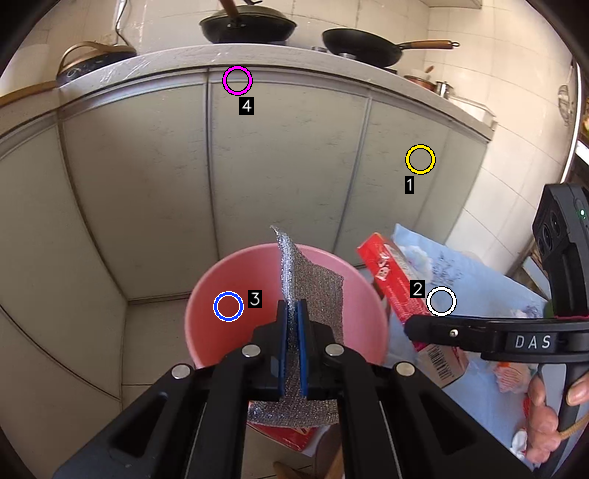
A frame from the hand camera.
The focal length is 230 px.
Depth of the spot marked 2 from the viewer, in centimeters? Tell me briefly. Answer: Close to 27.7 cm.
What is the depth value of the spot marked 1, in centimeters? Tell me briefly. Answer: 66.1 cm or so.
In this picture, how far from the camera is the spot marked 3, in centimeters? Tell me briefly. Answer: Roughly 30.5 cm from the viewpoint.
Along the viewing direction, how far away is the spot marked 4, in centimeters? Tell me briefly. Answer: Approximately 37.1 cm.
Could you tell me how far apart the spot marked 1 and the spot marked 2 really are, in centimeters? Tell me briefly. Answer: Estimated: 59.2 cm.
